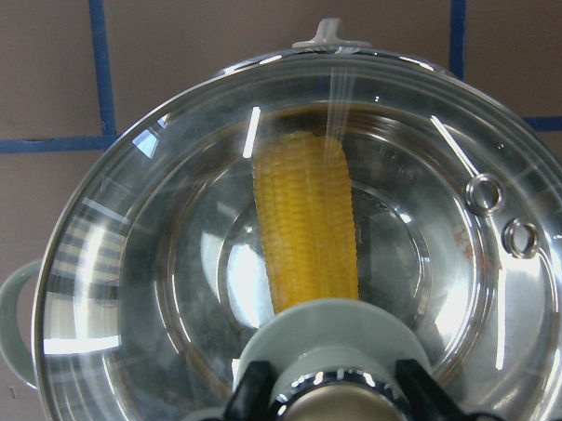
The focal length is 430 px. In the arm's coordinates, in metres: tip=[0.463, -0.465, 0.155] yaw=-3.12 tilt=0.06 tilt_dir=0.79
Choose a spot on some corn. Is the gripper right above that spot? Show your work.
Corn: pixel (302, 190)
Going straight down, the gripper lands at: (326, 273)
Offset right in the image ≈ -0.012 m
Offset up in the image ≈ 0.067 m
Image right, in the arm's axes = (cos(yaw), sin(yaw)) = (cos(-3.12), sin(-3.12)) = (-1.000, -0.022)
Image up, in the arm's axes = (-sin(yaw), cos(yaw)) = (0.022, -1.000)
Move = offset right × image right + offset up × image up = -0.012 × (-1.000, -0.022) + 0.067 × (0.022, -1.000) = (0.013, -0.067) m
New position = tip + move = (0.463, -0.465) + (0.013, -0.067) = (0.476, -0.532) m
Length of the move = √(0.013² + (-0.067)²) = 0.068 m
Lined up (within 0.02 m)? 0.068 ≥ 0.02, so no
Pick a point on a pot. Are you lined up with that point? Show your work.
Pot: pixel (475, 225)
Going straight down, the gripper lands at: (326, 273)
Offset right in the image ≈ 0.076 m
Offset up in the image ≈ 0.047 m
Image right, in the arm's axes = (cos(yaw), sin(yaw)) = (cos(-3.12), sin(-3.12)) = (-1.000, -0.022)
Image up, in the arm's axes = (-sin(yaw), cos(yaw)) = (0.022, -1.000)
Move = offset right × image right + offset up × image up = 0.076 × (-1.000, -0.022) + 0.047 × (0.022, -1.000) = (-0.075, -0.049) m
New position = tip + move = (0.463, -0.465) + (-0.075, -0.049) = (0.388, -0.514) m
Length of the move = √((-0.075)² + (-0.049)²) = 0.090 m
Lined up (within 0.02 m)? 0.090 ≥ 0.02, so no
